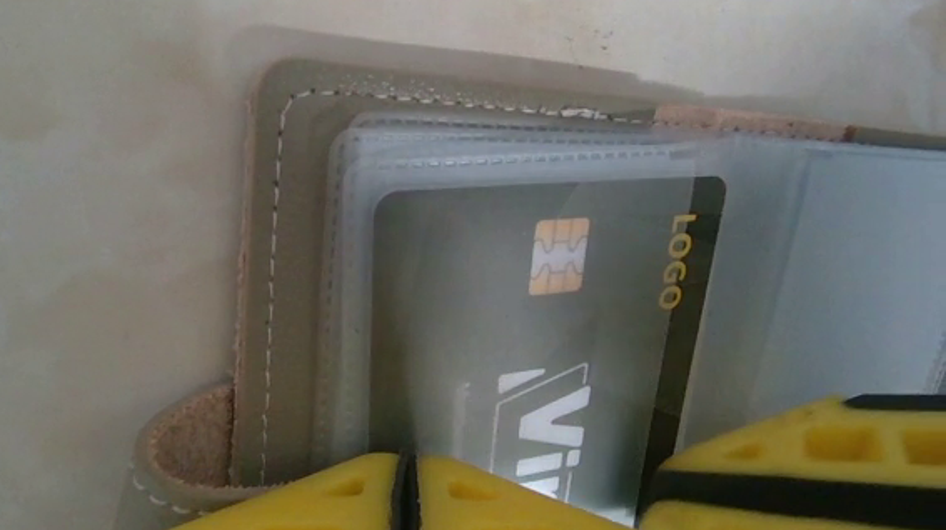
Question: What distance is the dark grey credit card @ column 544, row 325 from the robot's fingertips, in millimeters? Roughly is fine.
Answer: About 30 millimetres.

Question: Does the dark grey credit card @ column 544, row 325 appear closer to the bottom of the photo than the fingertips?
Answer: No.

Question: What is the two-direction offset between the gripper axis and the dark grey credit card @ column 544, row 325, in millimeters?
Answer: 20 millimetres to the right, 20 millimetres up.

